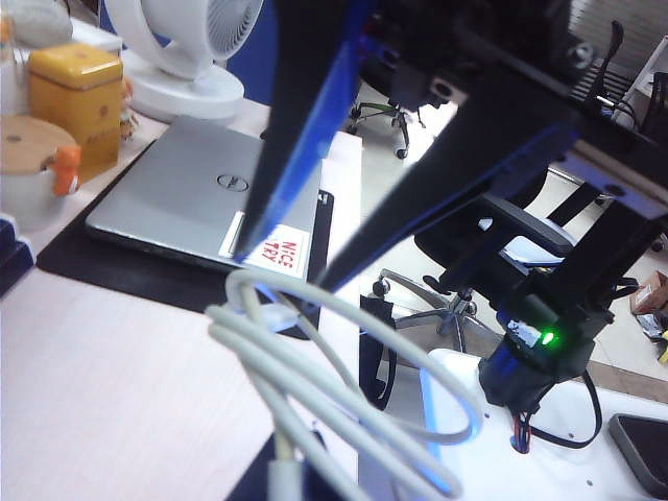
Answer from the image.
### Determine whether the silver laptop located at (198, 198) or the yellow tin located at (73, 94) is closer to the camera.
yellow tin

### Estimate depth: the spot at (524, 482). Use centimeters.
41.4

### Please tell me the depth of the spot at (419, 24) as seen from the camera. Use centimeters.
13.6

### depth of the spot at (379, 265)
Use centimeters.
182.8

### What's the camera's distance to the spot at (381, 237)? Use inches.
5.1

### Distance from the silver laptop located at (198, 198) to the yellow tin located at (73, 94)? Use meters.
0.162

